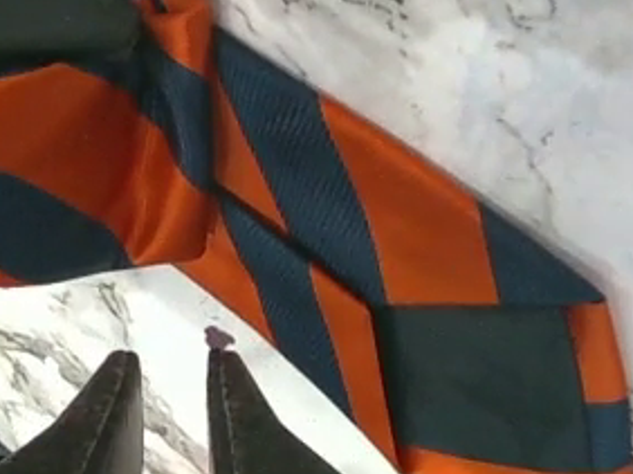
closer to camera: point (x=396, y=223) or point (x=214, y=317)? point (x=396, y=223)
Point (x=61, y=344) and point (x=185, y=245): distance? Roughly is fine. 4 in
Tell me which of point (x=548, y=219) and point (x=61, y=344) sits nearer to the lens. point (x=548, y=219)
Depth reading at point (x=515, y=311)? Roughly is fine. 7 in
